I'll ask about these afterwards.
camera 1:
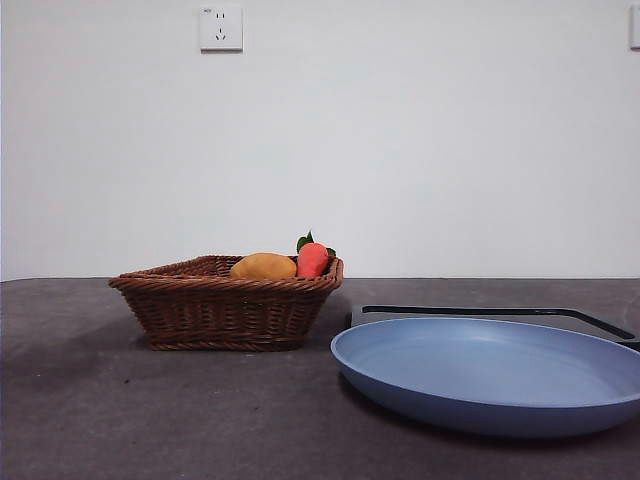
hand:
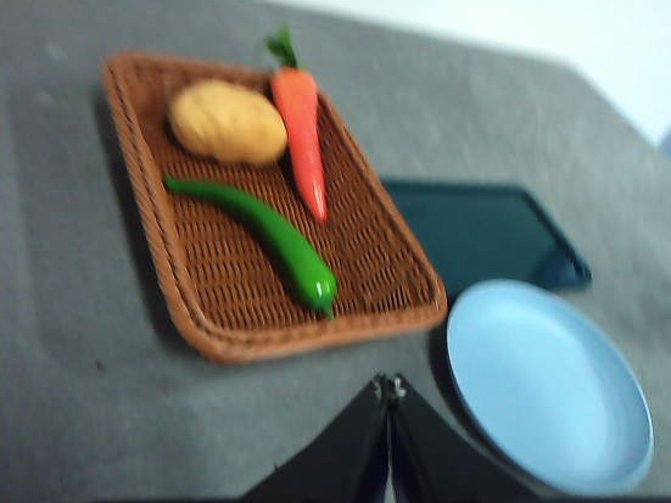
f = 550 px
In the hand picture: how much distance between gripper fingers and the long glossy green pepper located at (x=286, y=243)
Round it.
Something like 28 cm.

